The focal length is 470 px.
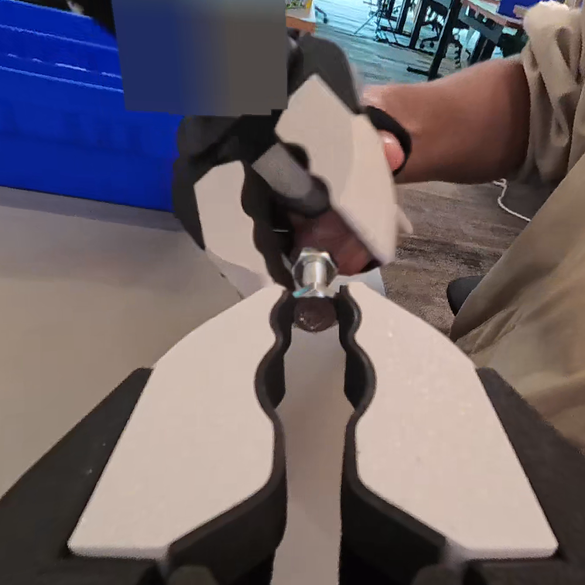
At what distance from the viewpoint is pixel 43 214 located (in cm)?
40.6

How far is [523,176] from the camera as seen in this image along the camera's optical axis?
437 mm

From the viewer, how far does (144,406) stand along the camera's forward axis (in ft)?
0.282

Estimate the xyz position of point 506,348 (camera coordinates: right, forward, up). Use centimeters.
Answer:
(17.1, 36.1, -4.6)

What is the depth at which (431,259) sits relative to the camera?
1937mm

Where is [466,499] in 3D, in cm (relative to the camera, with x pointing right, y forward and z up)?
(2.6, 6.6, -3.1)

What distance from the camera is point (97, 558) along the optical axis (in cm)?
6.1

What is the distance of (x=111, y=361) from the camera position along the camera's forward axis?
0.958 feet

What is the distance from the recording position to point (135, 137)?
15.42 inches

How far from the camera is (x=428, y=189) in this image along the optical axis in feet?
8.244

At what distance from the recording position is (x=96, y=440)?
0.259 feet
